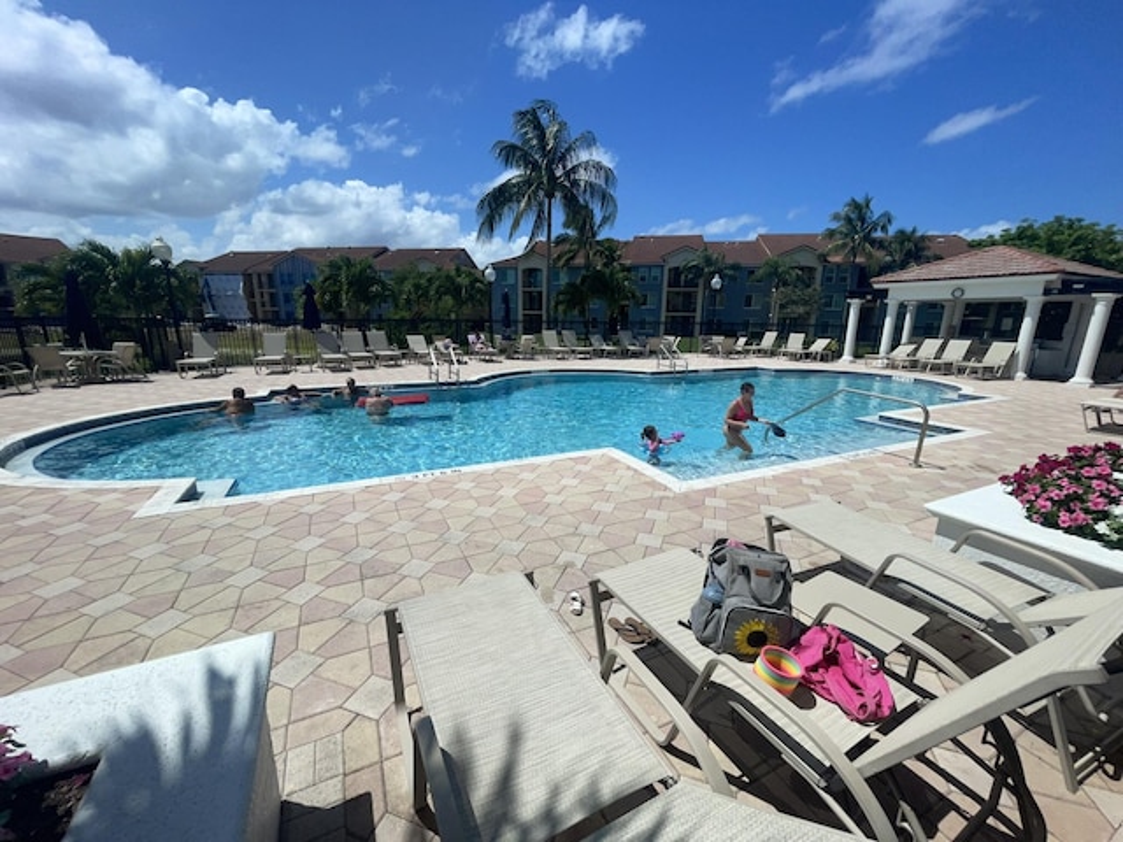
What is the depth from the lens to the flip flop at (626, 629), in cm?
304.9
